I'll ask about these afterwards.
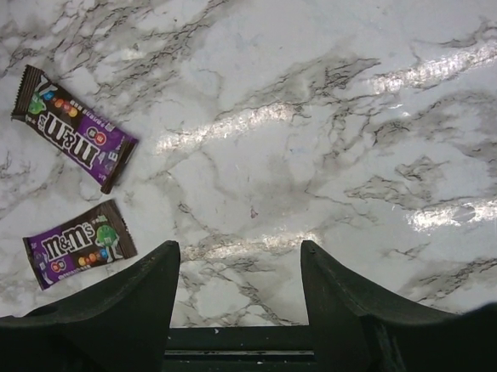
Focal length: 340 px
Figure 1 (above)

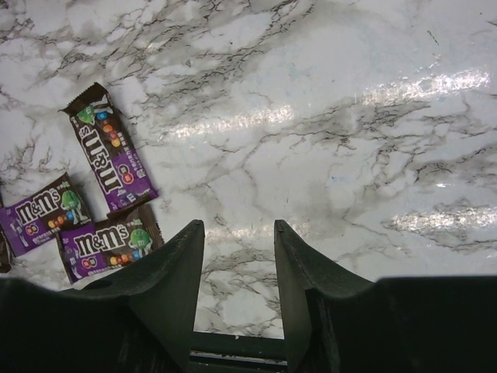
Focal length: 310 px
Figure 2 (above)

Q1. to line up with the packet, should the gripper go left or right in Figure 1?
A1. left

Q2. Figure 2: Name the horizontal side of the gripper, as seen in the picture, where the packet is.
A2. left

